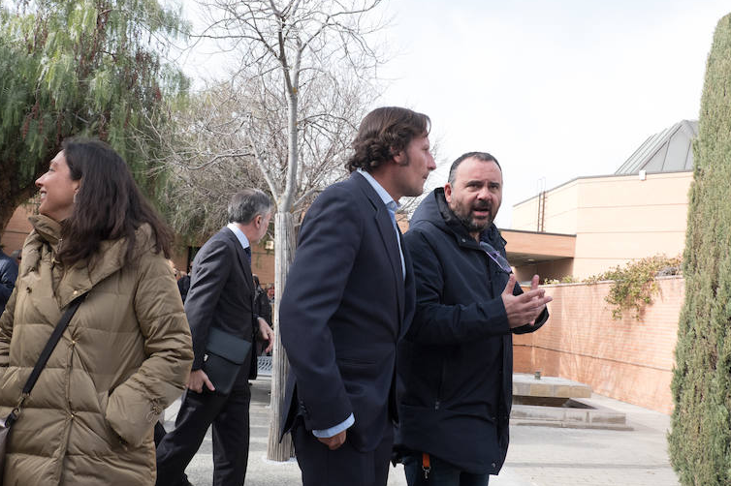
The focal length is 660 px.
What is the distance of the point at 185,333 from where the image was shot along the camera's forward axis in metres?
2.37

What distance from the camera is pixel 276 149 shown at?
414 inches

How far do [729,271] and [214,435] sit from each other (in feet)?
10.9

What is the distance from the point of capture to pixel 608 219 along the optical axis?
29.9 metres

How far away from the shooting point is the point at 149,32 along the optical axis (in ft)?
50.5

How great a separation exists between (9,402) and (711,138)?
15.1 feet

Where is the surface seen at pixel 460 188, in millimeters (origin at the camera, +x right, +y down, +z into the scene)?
(438, -254, 3091)

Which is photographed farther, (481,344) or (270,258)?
(270,258)

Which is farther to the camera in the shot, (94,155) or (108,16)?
(108,16)

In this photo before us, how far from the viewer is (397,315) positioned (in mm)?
2343

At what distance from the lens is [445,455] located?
2664mm

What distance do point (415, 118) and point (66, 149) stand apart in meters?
1.31

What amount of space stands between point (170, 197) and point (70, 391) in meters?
18.9

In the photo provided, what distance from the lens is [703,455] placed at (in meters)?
4.41

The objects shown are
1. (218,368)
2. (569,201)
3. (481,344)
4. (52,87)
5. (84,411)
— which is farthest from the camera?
(569,201)

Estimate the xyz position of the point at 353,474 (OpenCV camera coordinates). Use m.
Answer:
(-0.04, 0.75, 2.15)

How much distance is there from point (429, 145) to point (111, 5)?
14596mm

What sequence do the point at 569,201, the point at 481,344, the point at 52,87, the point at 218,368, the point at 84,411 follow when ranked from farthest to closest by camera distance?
the point at 569,201 > the point at 52,87 > the point at 218,368 > the point at 481,344 > the point at 84,411

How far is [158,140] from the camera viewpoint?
15.1 m

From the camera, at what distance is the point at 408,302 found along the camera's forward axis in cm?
251

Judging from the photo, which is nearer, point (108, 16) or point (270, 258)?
point (108, 16)

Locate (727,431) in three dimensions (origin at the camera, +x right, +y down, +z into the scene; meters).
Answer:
(2.21, 1.15, 4.10)

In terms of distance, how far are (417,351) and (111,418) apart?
1.30m
